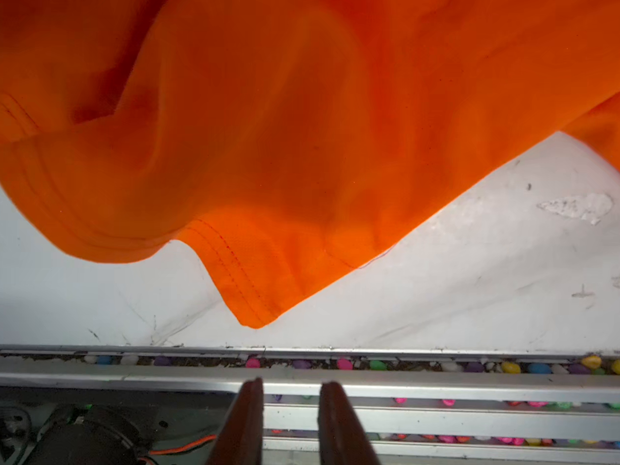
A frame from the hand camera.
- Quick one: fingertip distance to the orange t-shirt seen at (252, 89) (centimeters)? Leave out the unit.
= 9
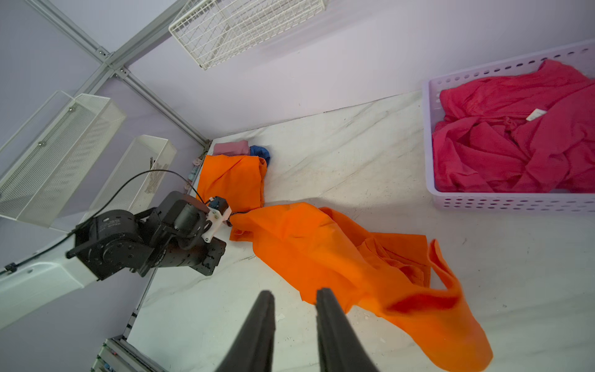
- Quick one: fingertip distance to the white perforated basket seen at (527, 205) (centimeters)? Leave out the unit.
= 41
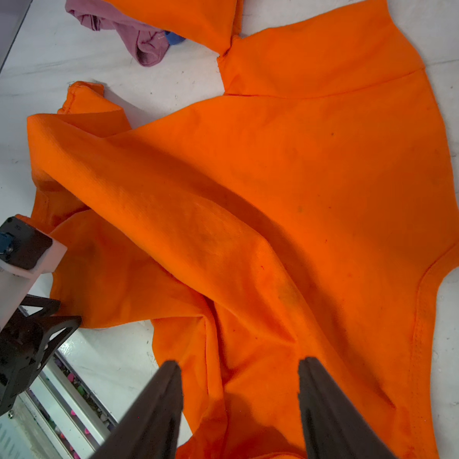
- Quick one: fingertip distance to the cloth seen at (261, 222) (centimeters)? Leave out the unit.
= 17
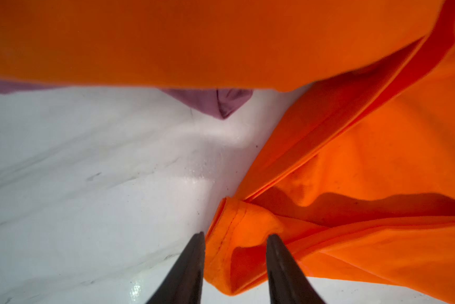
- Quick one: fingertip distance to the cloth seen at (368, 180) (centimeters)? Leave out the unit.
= 12
